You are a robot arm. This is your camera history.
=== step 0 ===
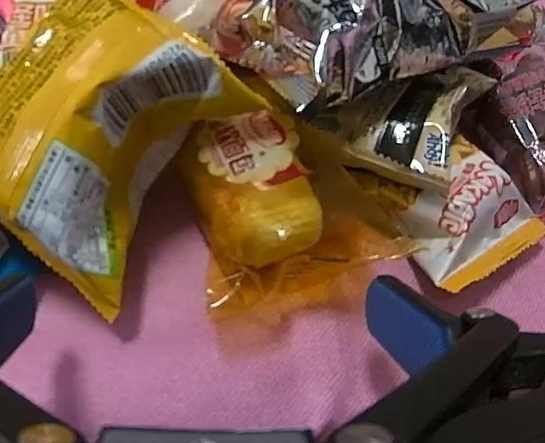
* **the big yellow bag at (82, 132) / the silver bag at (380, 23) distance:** 99 millimetres
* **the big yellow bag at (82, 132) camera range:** 148 millimetres
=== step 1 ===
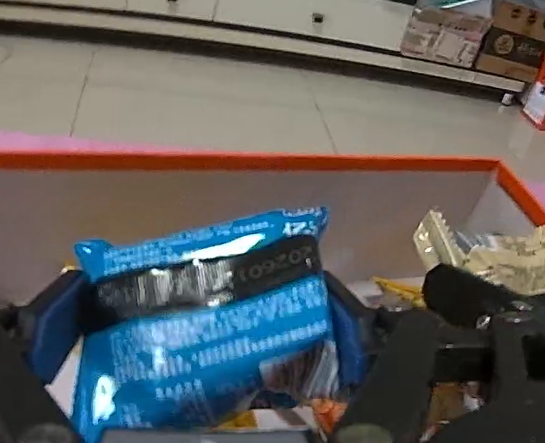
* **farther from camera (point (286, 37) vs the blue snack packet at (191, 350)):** point (286, 37)
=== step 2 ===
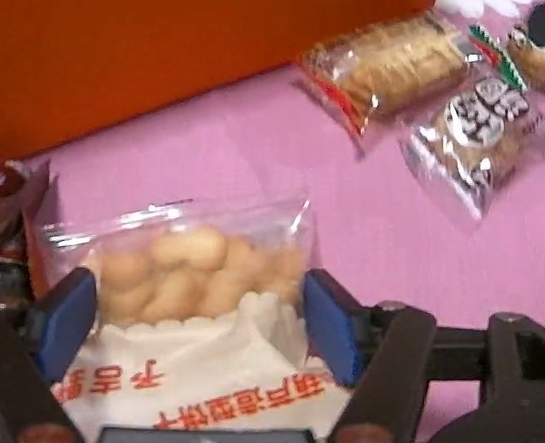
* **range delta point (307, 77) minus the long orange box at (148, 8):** 49 millimetres
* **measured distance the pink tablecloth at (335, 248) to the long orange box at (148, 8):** 119 millimetres
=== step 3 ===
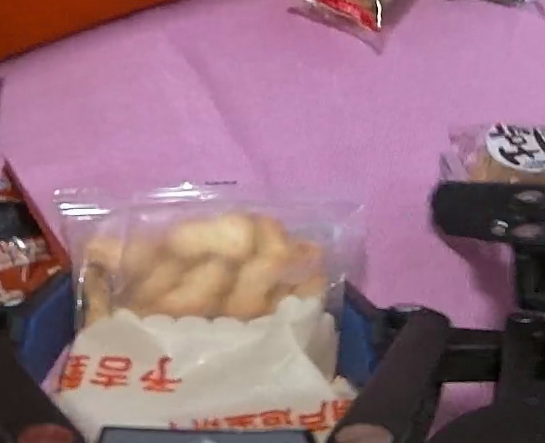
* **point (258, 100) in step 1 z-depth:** 1344 millimetres
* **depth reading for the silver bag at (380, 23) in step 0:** 164 millimetres
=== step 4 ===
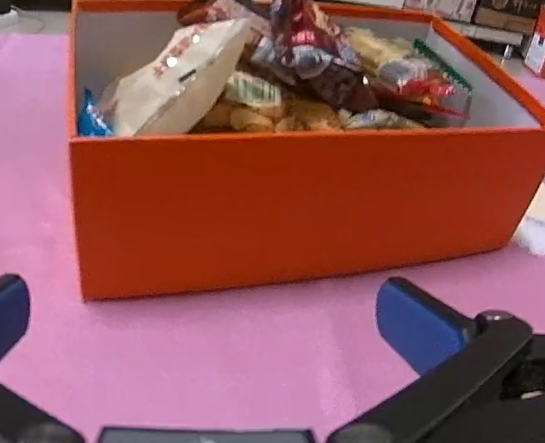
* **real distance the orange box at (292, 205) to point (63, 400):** 143 millimetres
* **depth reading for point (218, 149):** 225 millimetres
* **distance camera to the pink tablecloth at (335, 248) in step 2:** 202 millimetres
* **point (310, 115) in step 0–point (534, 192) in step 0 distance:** 119 millimetres
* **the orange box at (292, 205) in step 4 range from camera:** 261 millimetres
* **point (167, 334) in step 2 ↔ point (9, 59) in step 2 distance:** 126 millimetres
